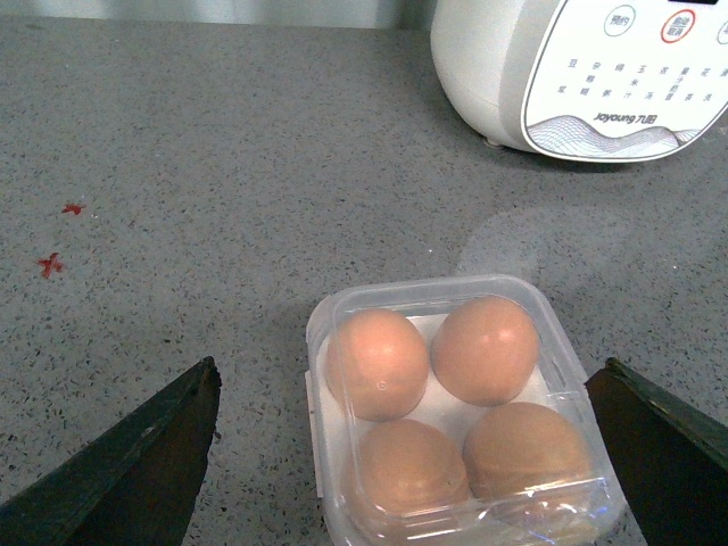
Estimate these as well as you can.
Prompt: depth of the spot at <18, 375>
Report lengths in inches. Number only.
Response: 8

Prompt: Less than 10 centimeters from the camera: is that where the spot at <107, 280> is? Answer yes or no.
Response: No

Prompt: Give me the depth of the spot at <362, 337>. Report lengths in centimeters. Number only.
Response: 16

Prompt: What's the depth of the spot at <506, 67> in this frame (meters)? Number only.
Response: 0.29

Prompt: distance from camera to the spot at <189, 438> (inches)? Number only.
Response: 3

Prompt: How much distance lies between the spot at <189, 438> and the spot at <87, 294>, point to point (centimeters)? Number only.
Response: 18

